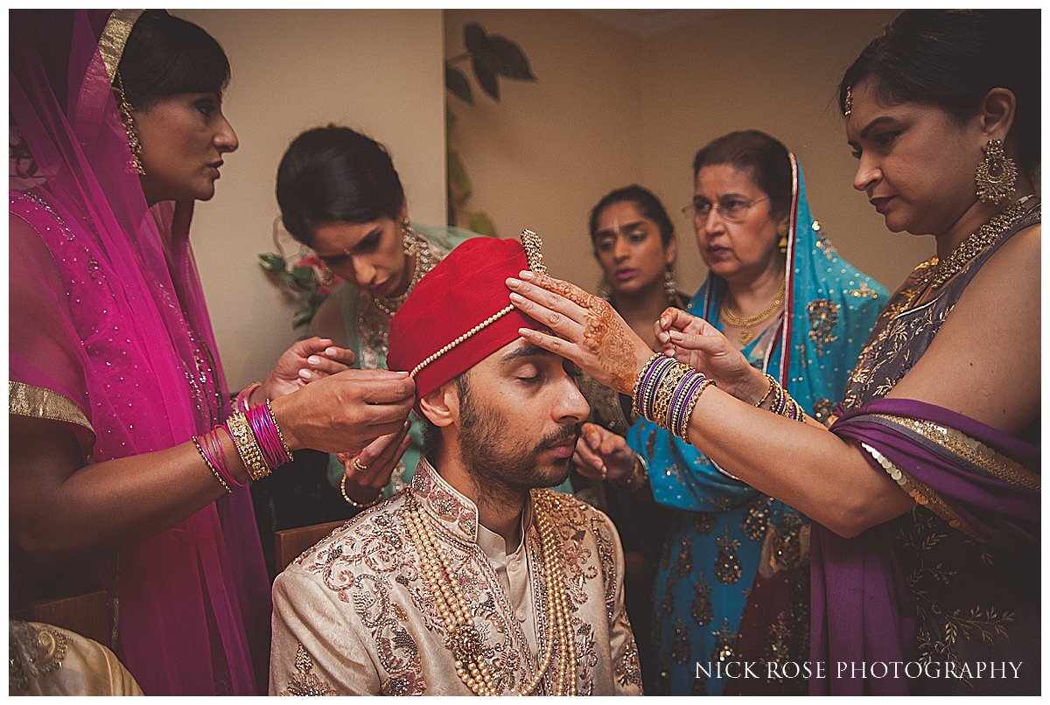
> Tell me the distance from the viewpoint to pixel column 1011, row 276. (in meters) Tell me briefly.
1.063 m from the camera.
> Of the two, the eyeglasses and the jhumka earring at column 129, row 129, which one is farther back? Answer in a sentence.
The eyeglasses are further away.
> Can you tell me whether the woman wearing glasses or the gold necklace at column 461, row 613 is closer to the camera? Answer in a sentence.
The gold necklace is closer.
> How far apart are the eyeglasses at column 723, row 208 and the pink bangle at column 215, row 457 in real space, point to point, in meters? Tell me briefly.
~0.755 m
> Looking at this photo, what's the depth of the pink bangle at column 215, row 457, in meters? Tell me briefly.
1.076 m.
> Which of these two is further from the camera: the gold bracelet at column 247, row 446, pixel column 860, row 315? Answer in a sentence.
The more distant is pixel column 860, row 315.
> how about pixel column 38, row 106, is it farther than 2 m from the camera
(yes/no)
No
